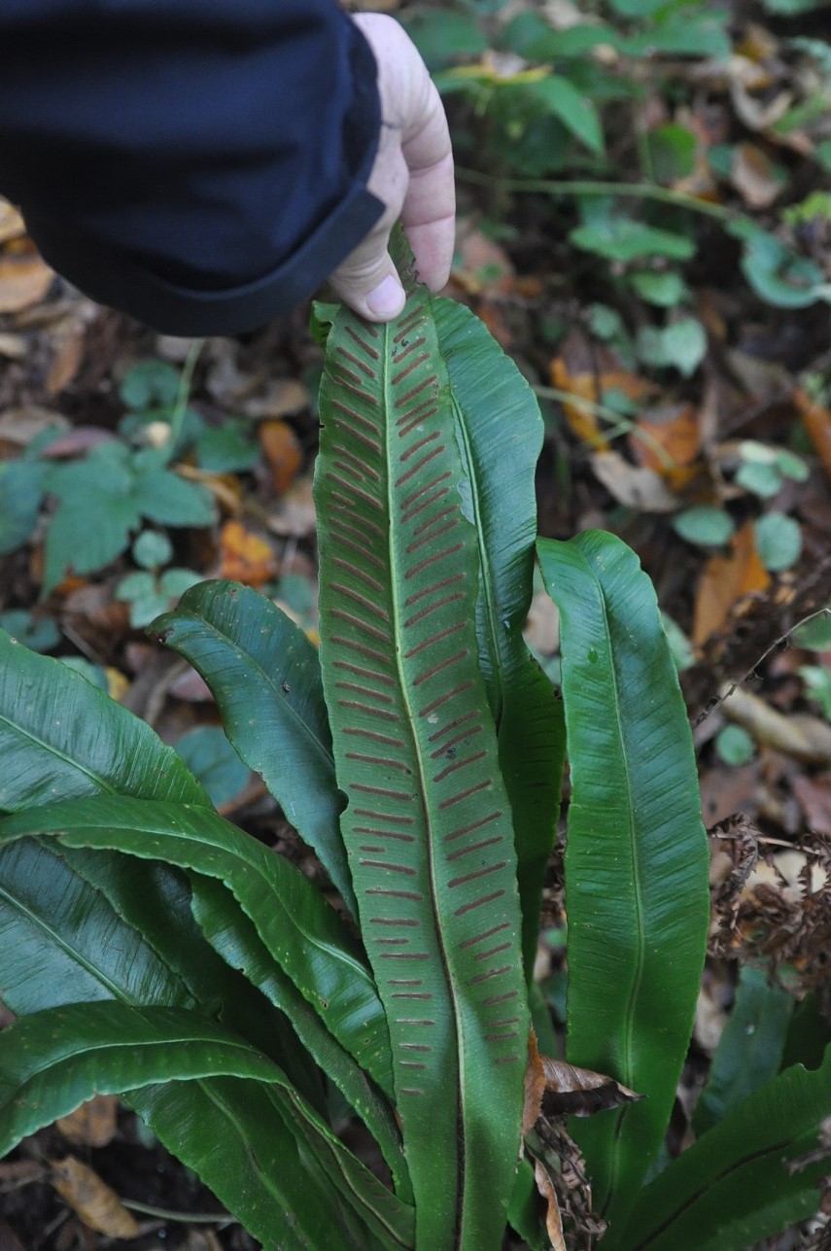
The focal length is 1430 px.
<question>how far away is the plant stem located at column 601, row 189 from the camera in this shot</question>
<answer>79.5 cm</answer>
